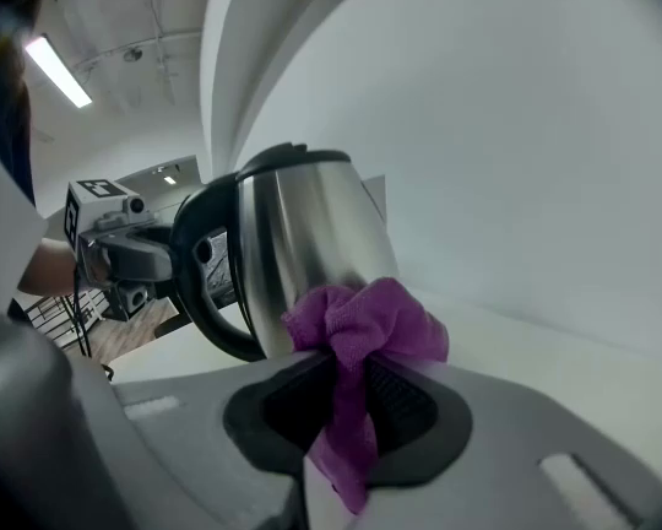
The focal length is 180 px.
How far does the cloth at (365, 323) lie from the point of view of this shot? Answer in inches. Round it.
4 inches
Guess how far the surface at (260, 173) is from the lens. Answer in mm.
105 millimeters
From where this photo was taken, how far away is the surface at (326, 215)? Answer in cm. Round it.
12 centimeters
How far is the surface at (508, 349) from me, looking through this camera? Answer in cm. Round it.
13 centimeters
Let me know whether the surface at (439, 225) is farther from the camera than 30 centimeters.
No
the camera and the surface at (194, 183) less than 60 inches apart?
No
